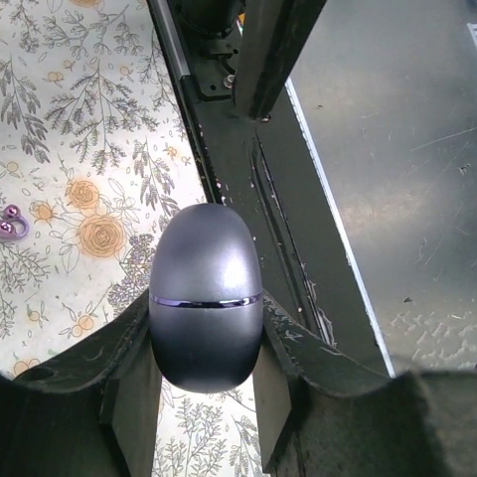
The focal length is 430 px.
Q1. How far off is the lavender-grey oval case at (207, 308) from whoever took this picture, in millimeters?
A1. 92 mm

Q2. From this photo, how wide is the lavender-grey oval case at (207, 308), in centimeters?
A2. 2.6 cm

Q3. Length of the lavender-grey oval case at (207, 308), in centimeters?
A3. 4.6 cm

